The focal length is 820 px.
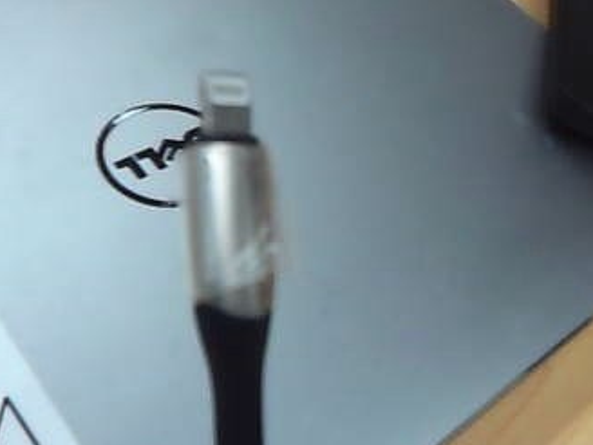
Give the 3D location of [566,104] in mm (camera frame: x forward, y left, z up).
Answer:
(272, -91, 40)

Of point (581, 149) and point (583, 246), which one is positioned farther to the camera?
point (581, 149)

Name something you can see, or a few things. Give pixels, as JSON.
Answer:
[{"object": "charging cable", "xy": [226, 310]}]

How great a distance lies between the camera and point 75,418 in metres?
0.19

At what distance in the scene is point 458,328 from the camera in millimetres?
226

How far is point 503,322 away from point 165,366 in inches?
3.73

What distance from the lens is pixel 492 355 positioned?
22.3cm

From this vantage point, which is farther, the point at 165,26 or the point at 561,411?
the point at 165,26

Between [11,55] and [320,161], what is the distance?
0.330ft

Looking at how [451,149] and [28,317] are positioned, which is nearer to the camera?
[28,317]

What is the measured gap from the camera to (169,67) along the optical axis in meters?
0.27

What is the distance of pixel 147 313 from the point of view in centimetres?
21.2

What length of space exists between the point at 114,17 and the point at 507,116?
13.7 cm

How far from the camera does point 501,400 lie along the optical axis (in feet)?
0.78

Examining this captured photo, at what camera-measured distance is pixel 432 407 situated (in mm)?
211

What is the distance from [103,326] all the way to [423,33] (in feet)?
0.54

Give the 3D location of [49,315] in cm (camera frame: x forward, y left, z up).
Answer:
(20.7, 6.1, -2.3)

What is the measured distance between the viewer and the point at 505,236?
249 mm
